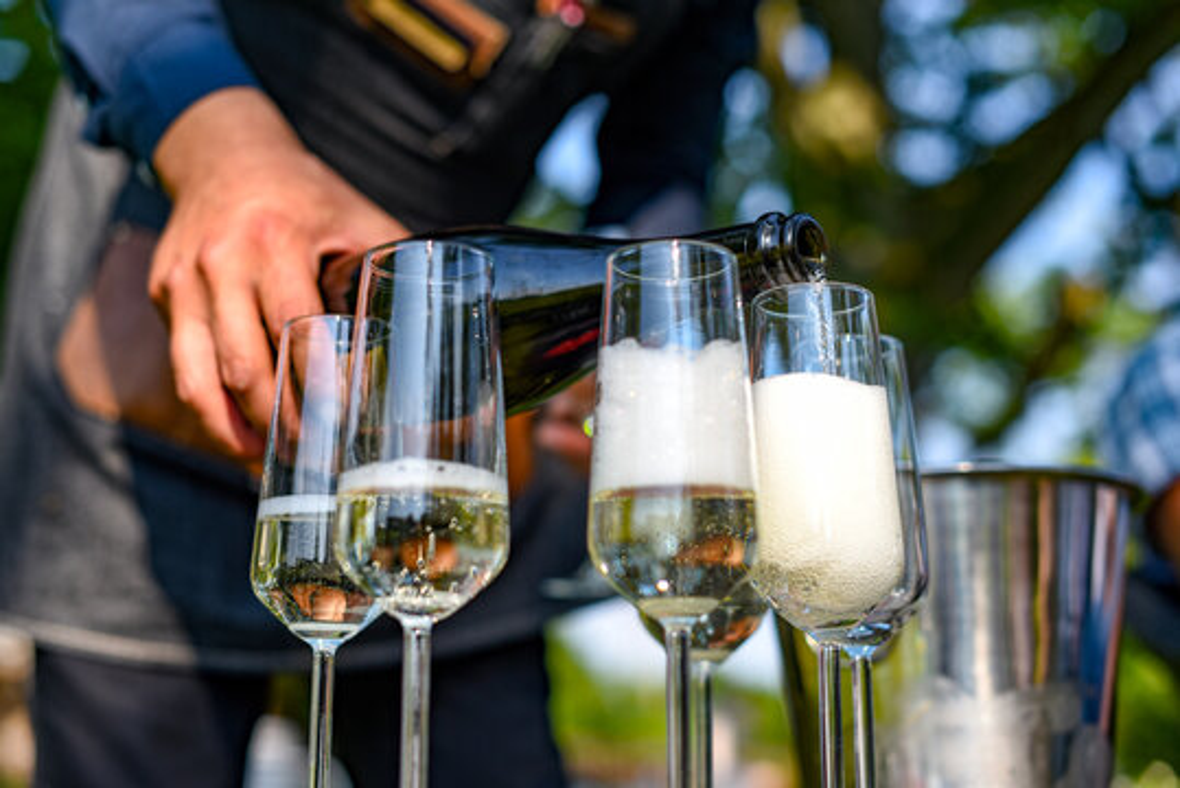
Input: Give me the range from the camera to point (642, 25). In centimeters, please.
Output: 124.8 cm.
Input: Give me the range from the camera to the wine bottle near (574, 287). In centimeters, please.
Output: 86.6 cm.
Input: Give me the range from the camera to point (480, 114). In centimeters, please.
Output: 120.7 cm.
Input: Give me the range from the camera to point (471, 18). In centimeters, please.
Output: 115.1 cm.
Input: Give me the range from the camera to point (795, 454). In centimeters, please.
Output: 78.7 cm.
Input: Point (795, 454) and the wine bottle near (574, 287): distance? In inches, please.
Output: 6.0 in.
